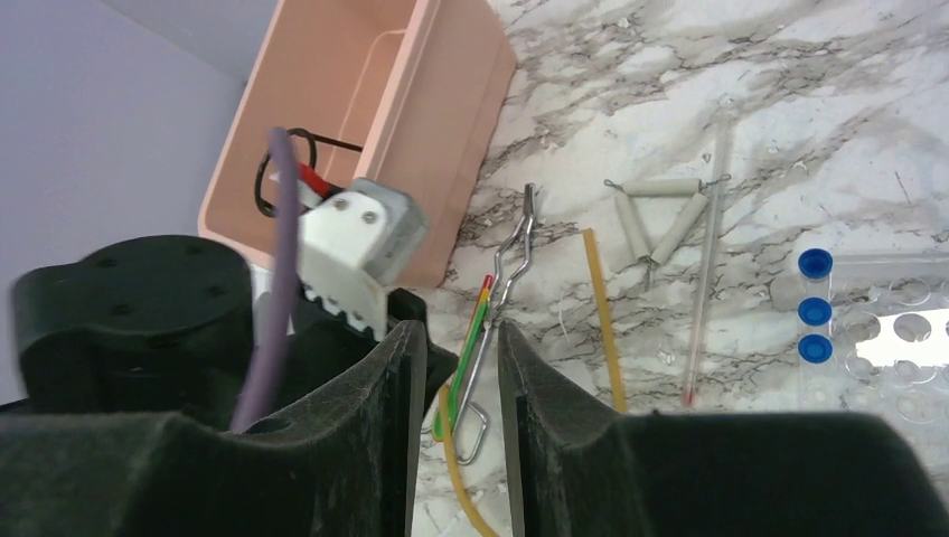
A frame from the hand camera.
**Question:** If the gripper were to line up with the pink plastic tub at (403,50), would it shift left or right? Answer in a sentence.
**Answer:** Compared with the jaws, the pink plastic tub at (403,50) is off to the left.

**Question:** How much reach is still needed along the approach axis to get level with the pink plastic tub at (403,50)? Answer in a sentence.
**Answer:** The forward offset of the pink plastic tub at (403,50) from the gripper's fingertips along the gripper's axis is 9.8 in.

